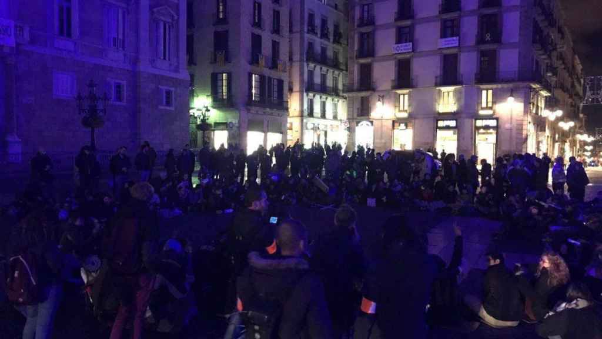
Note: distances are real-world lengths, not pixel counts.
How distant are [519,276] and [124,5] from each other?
23813 millimetres

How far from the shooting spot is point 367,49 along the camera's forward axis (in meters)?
46.0

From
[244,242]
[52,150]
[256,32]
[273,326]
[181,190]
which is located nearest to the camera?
[273,326]

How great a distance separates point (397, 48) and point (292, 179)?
2987 cm

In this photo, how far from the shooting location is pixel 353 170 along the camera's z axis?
823 inches

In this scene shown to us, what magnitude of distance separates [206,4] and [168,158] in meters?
24.0

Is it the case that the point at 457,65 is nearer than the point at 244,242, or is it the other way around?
the point at 244,242

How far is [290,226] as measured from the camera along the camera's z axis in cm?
327

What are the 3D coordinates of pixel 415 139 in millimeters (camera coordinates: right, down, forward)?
(9904, -2609, 43219)

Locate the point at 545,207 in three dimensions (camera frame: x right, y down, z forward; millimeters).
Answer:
(5708, 886, 11719)

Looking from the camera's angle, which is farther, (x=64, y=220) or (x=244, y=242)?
(x=64, y=220)

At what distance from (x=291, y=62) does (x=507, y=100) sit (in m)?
19.8

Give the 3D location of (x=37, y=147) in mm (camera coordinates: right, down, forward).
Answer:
(-11065, -925, 21047)

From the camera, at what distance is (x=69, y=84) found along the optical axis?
72.3ft

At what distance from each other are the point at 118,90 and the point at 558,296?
22966 mm

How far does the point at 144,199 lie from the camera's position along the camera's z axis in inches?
179

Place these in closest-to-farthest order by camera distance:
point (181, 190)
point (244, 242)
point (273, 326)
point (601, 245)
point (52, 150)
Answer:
point (273, 326)
point (244, 242)
point (601, 245)
point (181, 190)
point (52, 150)

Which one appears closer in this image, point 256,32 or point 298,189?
point 298,189

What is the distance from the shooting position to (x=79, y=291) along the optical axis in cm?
684

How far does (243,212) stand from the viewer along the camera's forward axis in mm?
5137

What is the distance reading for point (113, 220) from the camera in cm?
454

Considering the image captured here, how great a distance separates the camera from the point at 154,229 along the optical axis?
4582 millimetres

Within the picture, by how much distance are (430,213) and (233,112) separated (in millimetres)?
25801
